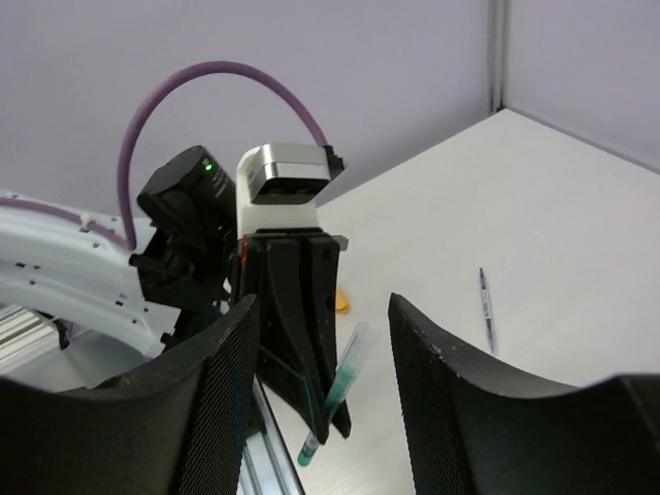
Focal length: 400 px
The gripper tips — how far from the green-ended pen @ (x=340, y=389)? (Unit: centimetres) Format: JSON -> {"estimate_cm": 9.4}
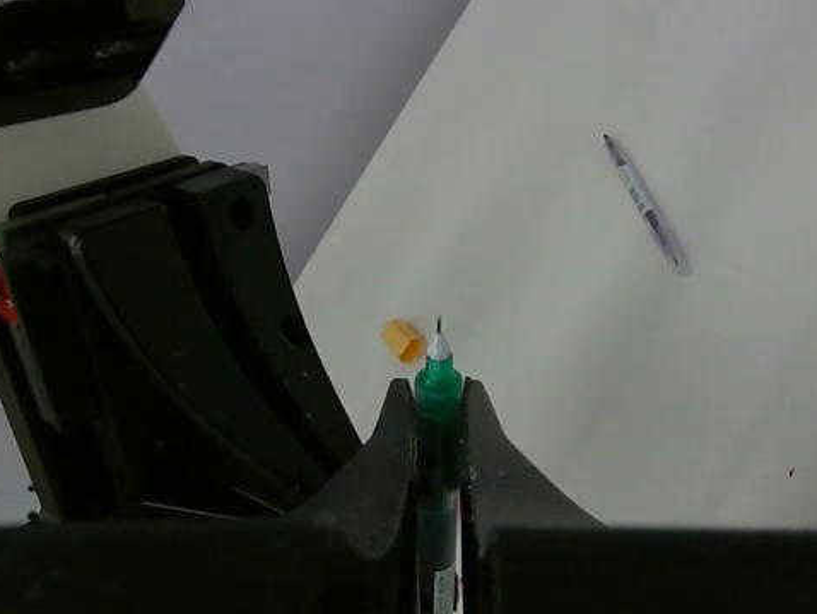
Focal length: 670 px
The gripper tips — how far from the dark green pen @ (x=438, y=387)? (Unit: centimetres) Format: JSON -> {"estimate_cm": 2.3}
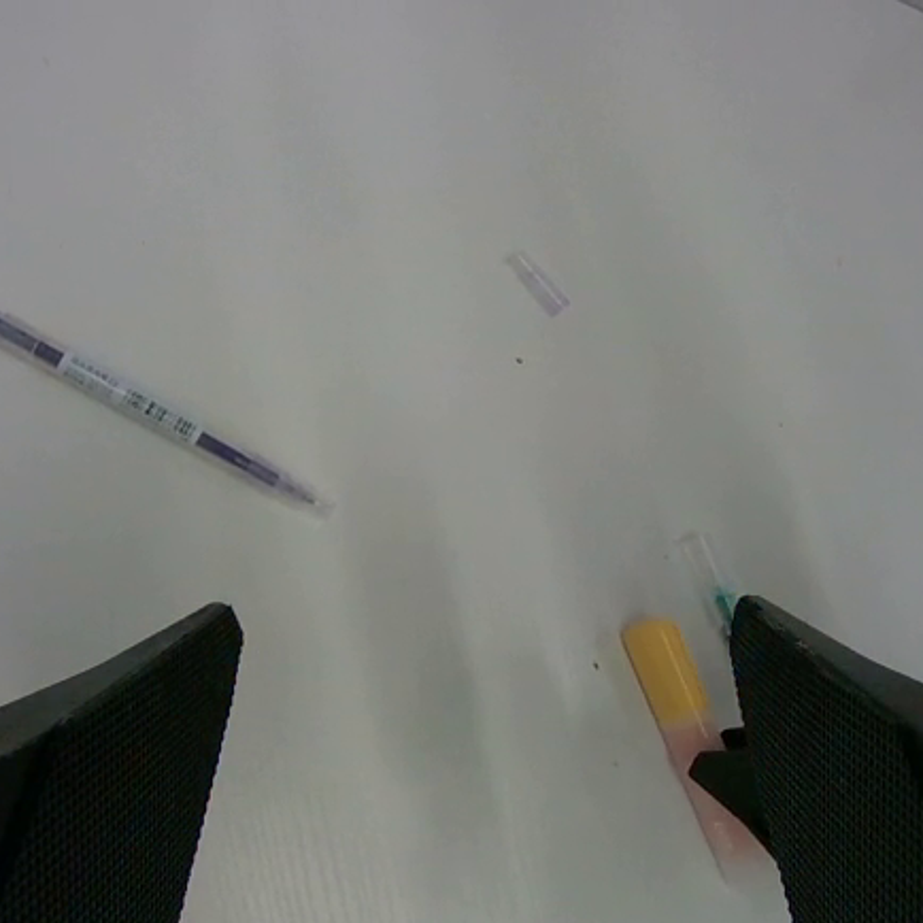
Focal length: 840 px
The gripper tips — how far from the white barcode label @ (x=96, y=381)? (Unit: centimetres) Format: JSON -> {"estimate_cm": 18.5}
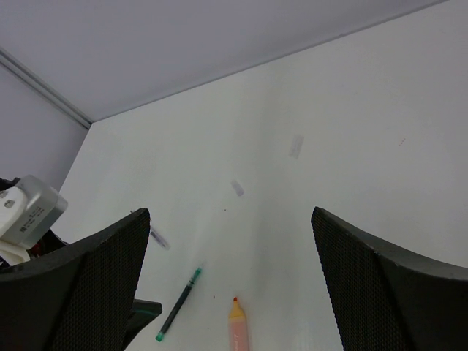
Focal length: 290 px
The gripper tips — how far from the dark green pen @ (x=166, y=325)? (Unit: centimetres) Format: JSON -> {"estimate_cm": 34.1}
